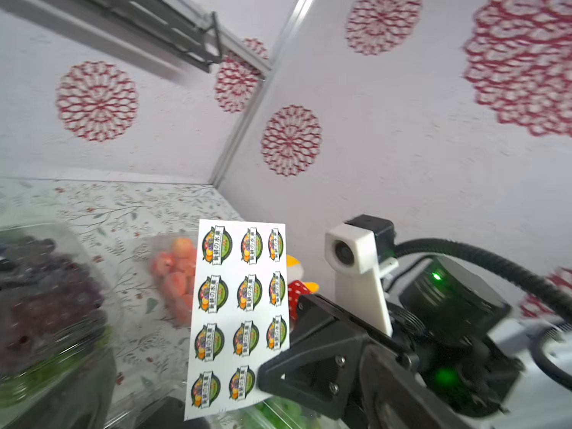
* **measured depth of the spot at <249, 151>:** 0.89 m
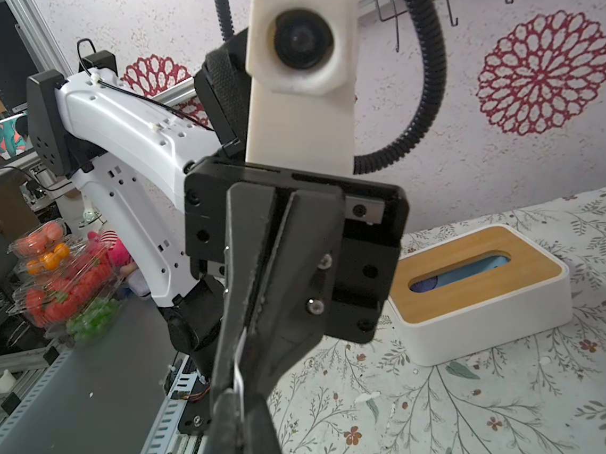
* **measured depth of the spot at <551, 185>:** 0.70 m
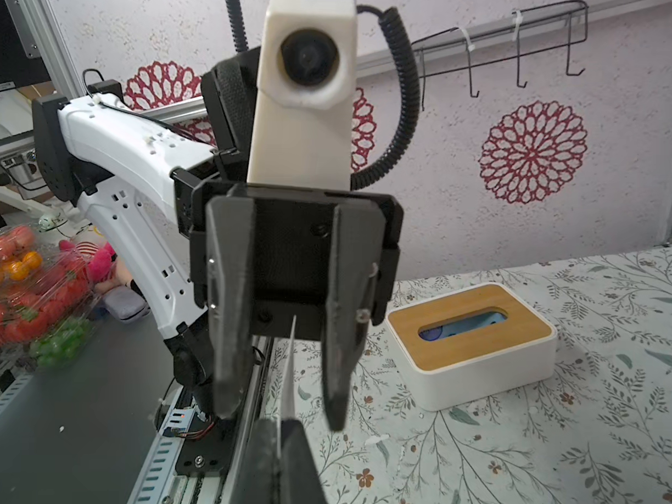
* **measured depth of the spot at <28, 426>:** 0.54 m
